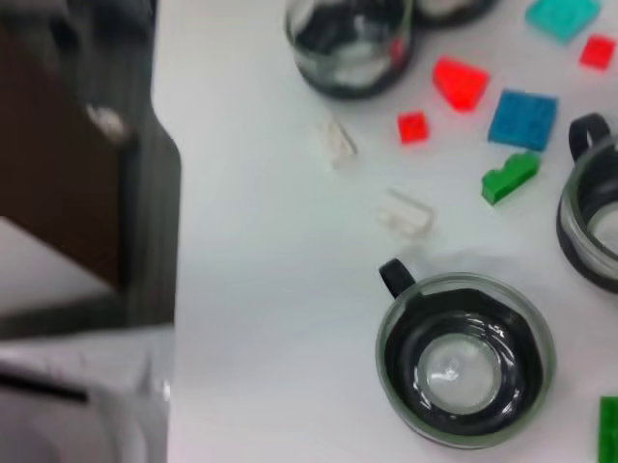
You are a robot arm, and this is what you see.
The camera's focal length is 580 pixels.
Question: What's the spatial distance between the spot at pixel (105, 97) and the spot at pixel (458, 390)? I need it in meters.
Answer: Approximately 1.225 m

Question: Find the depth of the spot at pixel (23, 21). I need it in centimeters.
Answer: Approximately 140.0 cm

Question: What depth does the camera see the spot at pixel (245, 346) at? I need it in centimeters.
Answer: Approximately 32.8 cm

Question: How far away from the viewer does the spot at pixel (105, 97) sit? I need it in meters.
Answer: Approximately 1.324 m

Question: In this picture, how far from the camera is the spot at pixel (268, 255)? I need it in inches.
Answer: Approximately 13.7 in

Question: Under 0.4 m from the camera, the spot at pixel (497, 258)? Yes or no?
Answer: Yes

